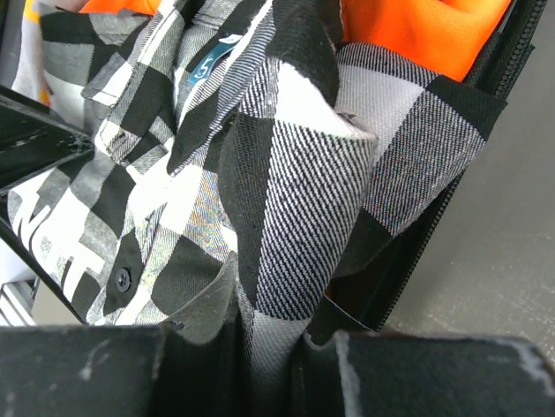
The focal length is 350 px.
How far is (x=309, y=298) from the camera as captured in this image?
0.074 m

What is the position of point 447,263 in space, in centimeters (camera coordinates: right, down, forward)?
(11.2, 3.6, 22.6)

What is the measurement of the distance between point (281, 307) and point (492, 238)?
194mm

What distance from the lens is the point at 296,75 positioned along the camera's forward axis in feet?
0.231

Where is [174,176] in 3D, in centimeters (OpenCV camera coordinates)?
(-5.5, -1.7, 18.6)

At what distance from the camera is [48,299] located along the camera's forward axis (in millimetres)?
462

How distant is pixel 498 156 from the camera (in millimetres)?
213

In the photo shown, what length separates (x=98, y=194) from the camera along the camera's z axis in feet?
0.743

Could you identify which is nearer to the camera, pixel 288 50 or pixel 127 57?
pixel 288 50

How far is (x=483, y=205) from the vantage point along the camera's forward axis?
0.711 ft

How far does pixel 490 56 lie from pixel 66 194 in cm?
26.0

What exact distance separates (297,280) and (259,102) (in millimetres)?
39

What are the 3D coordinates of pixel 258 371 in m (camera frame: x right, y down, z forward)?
(-0.004, 0.037, 0.077)

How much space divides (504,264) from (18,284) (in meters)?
0.638

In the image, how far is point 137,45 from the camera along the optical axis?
0.216m

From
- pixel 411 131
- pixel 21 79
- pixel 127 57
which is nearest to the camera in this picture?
pixel 411 131

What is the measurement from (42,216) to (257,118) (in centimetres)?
23.6

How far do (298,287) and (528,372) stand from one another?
0.149 ft

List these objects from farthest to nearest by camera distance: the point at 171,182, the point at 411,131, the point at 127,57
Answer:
1. the point at 127,57
2. the point at 171,182
3. the point at 411,131

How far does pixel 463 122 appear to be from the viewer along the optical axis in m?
0.112

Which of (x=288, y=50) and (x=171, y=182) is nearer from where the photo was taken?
(x=288, y=50)

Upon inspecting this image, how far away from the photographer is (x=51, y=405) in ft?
0.095

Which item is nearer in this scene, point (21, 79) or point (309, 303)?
point (309, 303)
